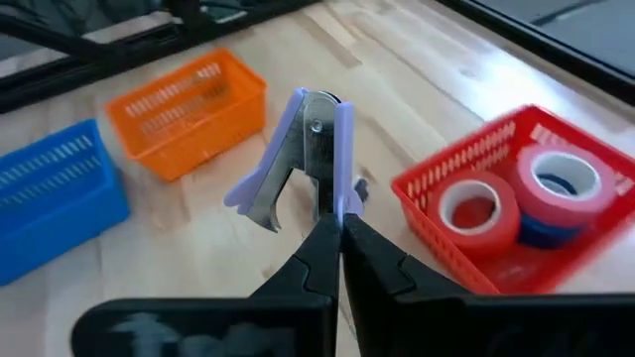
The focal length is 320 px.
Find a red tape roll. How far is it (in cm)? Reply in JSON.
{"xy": [486, 239], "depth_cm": 22.4}
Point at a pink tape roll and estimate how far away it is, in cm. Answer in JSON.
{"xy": [563, 209], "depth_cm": 21.6}
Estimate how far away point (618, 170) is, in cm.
22.8
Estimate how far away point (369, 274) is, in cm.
7.1
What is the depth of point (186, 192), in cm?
33.1
